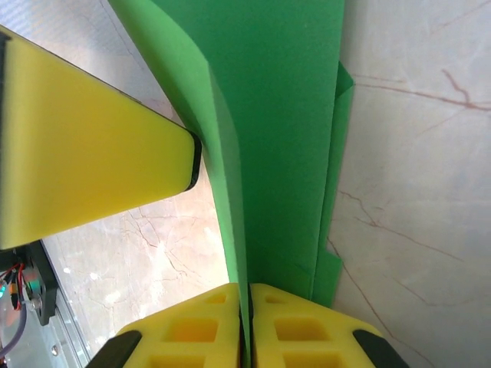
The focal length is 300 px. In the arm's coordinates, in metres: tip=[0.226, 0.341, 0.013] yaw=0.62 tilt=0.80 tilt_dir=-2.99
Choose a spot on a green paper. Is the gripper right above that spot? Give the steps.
Green paper: at (246, 69)
Spot straight below the gripper: (256, 293)
Gap right in the picture: about 0.007 m, ignoring height (the point only appears left of the landing spot because of the viewpoint)
Gap up in the picture: about 0.066 m
Picture right, in the arm's axes = (cos(yaw), sin(yaw)) = (cos(0.62), sin(0.62)) = (0.814, 0.581)
Picture up, in the arm's axes = (-sin(yaw), cos(yaw)) = (-0.581, 0.814)
Move = gap right * picture right + gap up * picture up = 0.007 * (0.814, 0.581) + 0.066 * (-0.581, 0.814) = (-0.033, 0.058) m
Target = tip + move = (0.226, 0.341) + (-0.033, 0.058) = (0.193, 0.399) m
Distance to move = sqrt((-0.033)^2 + 0.058^2) = 0.067 m
Lined up (within 0.02 m)? 0.067 >= 0.02, so no
